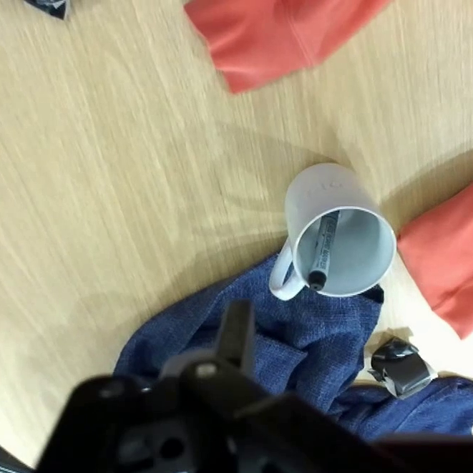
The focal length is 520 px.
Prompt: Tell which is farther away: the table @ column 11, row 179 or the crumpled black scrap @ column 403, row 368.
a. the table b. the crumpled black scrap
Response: b

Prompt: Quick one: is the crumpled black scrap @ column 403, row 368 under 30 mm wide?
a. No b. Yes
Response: a

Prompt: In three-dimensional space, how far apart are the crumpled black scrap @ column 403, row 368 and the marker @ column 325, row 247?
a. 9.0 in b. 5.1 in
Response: a

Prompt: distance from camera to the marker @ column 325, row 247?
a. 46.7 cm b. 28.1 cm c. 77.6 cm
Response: a

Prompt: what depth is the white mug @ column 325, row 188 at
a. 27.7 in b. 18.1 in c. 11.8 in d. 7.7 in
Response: b

